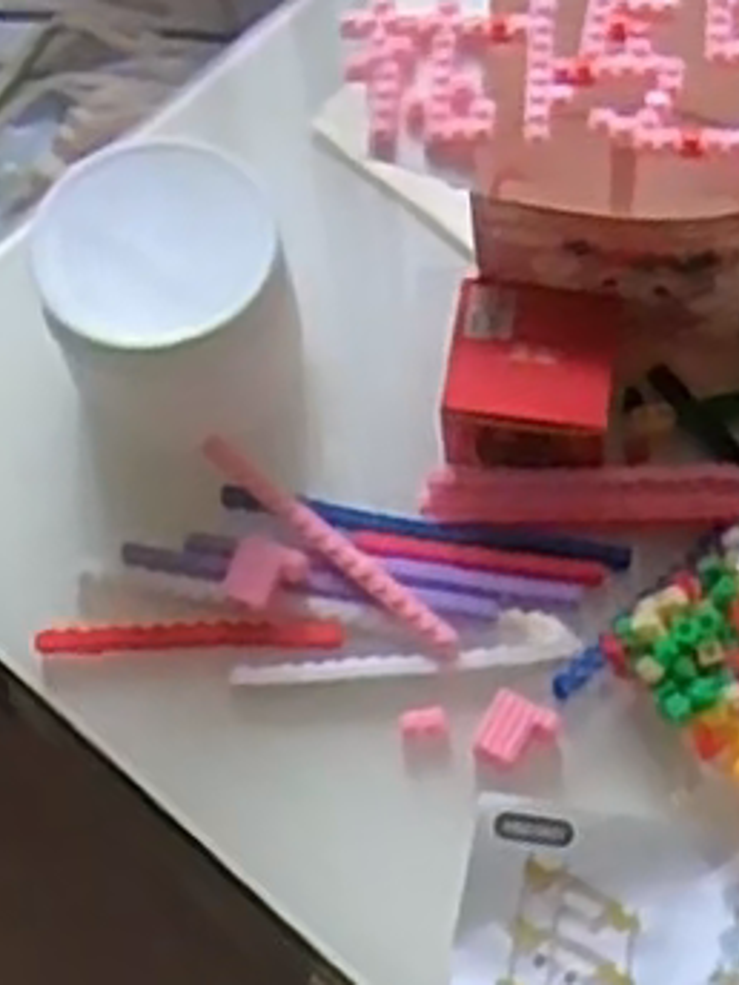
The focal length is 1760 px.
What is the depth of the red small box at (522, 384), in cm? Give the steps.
Endpoints: (531, 285), (531, 467)
Real size ≈ 5.9 cm
Size in pixels = 467 - 285 = 182 px
Distance from the camera = focal length · real size / size in pixels = 1760 · 5.9 / 182 = 57.1 cm
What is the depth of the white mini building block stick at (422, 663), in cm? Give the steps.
Endpoints: (229, 678), (578, 649)
Real size ≈ 11.0 cm
Size in pixels = √((578 - 229)² + (678 - 649)²) = 350 px
Distance from the camera = focal length · real size / size in pixels = 1760 · 11.0 / 350 = 55.3 cm
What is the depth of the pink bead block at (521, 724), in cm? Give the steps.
Endpoints: (529, 698), (497, 766)
Real size ≈ 2.3 cm
Size in pixels = √((529 - 497)² + (766 - 698)²) = 75 px
Distance from the camera = focal length · real size / size in pixels = 1760 · 2.3 / 75 = 54.0 cm
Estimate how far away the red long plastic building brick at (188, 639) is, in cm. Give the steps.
Endpoints: (32, 639), (344, 631)
Real size ≈ 9.8 cm
Size in pixels = √((344 - 32)² + (639 - 631)²) = 312 px
Distance from the camera = focal length · real size / size in pixels = 1760 · 9.8 / 312 = 55.3 cm
